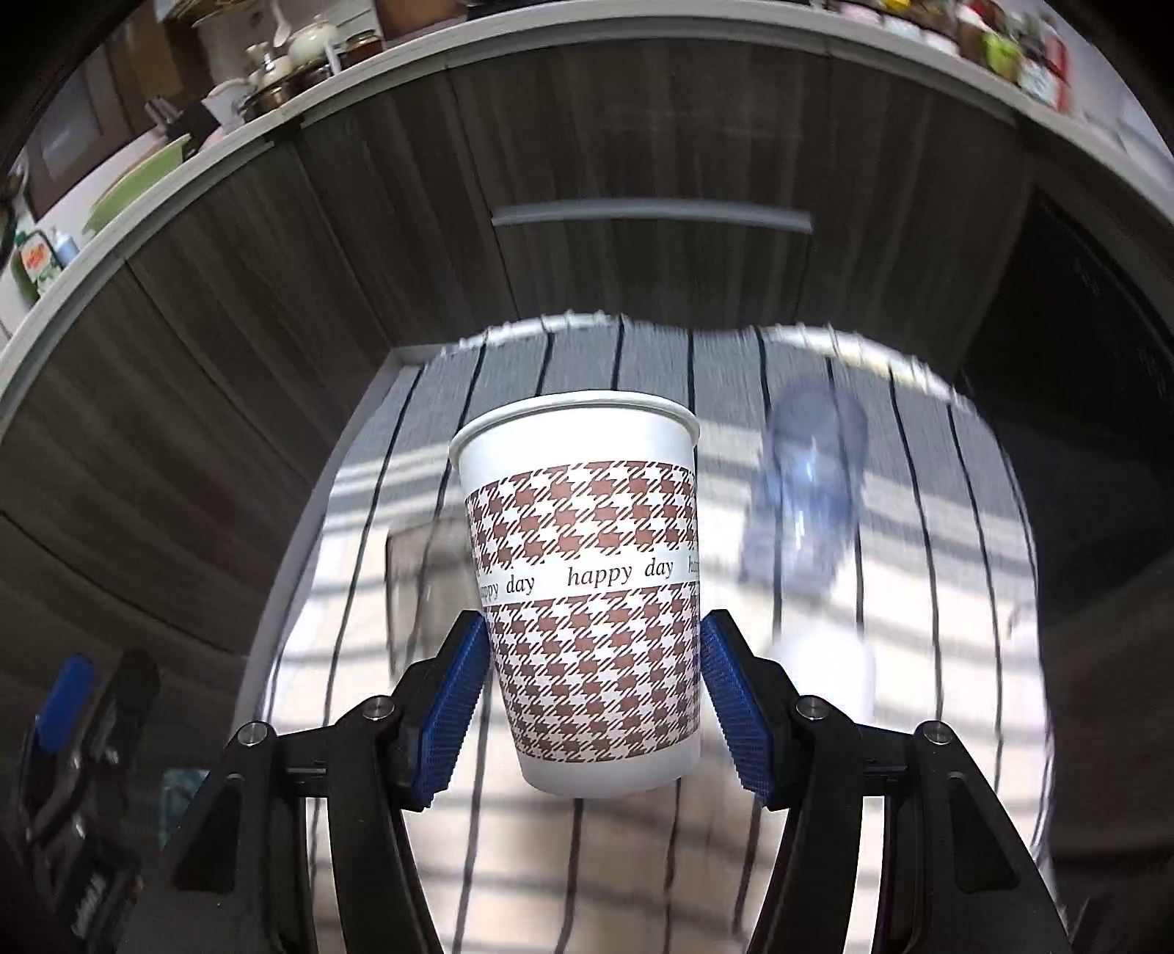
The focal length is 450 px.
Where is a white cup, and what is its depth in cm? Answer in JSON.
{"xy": [580, 488], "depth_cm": 9.6}
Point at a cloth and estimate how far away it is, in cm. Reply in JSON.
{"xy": [935, 584], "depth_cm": 24.1}
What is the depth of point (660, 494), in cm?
10.0
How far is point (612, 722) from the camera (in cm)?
9.2
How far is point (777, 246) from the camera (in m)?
0.671
